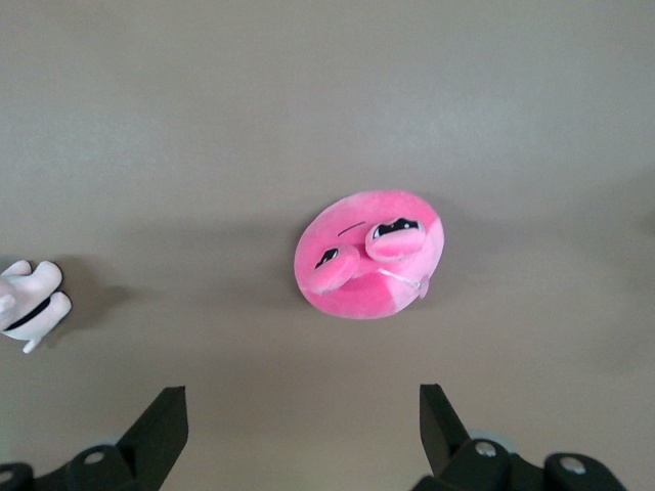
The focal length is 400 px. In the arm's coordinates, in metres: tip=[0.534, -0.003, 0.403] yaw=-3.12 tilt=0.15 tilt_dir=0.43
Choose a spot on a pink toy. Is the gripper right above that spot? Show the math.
Pink toy: pixel (369, 253)
Where the gripper would land: (349, 266)
Error right in the picture ≈ 0.020 m
Error up in the picture ≈ 0.014 m
Picture right, in the arm's axes = (cos(yaw), sin(yaw)) = (cos(-3.12), sin(-3.12)) = (-1.000, -0.022)
Picture up, in the arm's axes = (-sin(yaw), cos(yaw)) = (0.022, -1.000)
Move = error right · picture right + error up · picture up = 0.020 · (-1.000, -0.022) + 0.014 · (0.022, -1.000) = (-0.020, -0.014) m
Goal = tip + move = (0.534, -0.003) + (-0.020, -0.014) = (0.514, -0.017) m
Length of the move = √((-0.020)² + (-0.014)²) = 0.024 m
Lined up (within 0.02 m)? 0.024 ≥ 0.02, so no
